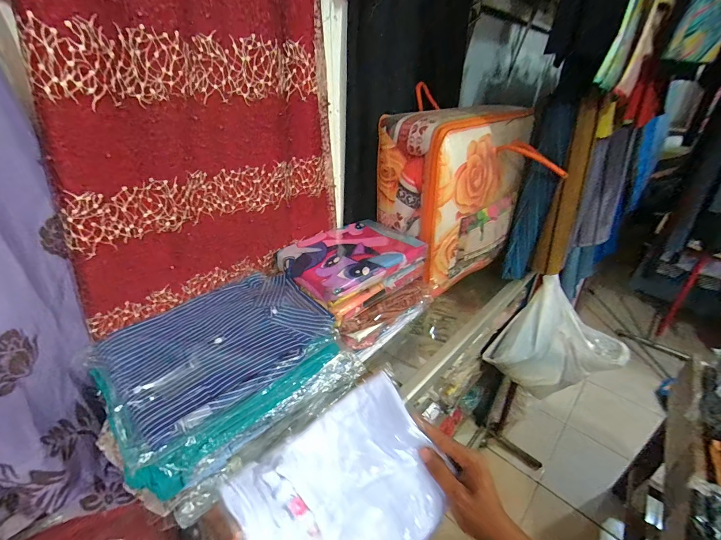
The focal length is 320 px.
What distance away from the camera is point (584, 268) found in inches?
57.17

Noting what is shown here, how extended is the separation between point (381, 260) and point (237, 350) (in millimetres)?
322

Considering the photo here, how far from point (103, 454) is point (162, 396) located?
0.158 meters

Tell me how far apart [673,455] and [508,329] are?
1.996ft

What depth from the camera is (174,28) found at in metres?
0.437

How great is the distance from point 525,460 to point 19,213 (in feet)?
6.464

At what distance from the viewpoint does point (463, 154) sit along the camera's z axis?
27.68 inches

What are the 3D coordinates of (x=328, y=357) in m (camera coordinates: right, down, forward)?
(-0.057, 0.155, 0.567)

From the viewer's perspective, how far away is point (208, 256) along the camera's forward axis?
0.603 metres

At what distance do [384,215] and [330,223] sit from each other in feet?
0.481

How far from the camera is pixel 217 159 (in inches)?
21.28

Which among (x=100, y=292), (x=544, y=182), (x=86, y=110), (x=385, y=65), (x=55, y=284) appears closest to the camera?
(x=86, y=110)

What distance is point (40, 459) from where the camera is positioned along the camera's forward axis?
413 millimetres

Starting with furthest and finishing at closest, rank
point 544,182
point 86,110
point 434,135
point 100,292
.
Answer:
point 544,182
point 434,135
point 100,292
point 86,110

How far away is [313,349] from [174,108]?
42.9 cm

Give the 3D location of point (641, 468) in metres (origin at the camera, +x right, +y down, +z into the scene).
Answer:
(1.209, 0.854, 1.368)

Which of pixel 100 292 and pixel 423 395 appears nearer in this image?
pixel 100 292

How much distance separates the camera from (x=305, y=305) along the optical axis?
0.621m

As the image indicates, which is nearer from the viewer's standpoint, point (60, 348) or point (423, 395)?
point (60, 348)

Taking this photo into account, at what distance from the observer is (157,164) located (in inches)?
18.88

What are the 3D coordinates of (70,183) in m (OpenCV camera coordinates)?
(-0.374, -0.111, 0.411)

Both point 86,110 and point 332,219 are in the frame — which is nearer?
point 86,110

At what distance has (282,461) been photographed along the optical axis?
397mm
